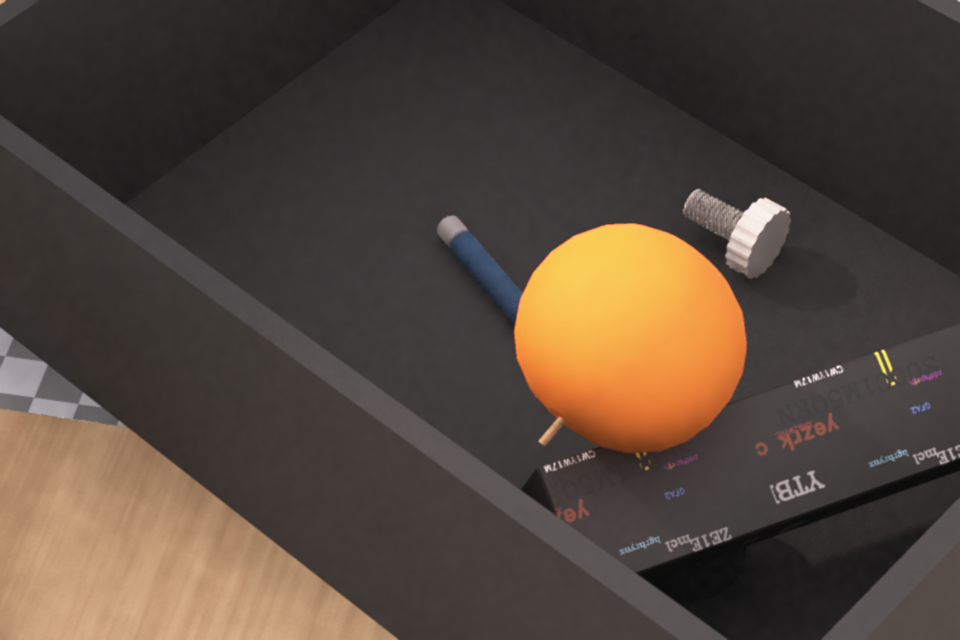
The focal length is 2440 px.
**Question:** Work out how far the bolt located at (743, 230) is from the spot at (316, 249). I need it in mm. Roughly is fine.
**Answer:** 162 mm

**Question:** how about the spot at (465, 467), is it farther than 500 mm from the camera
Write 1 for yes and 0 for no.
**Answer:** 1

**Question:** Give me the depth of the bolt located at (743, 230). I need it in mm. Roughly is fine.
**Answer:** 887 mm

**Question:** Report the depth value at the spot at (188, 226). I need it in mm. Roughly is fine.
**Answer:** 933 mm

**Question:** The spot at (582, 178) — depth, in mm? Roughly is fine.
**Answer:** 942 mm

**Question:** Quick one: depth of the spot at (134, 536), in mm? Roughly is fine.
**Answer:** 843 mm

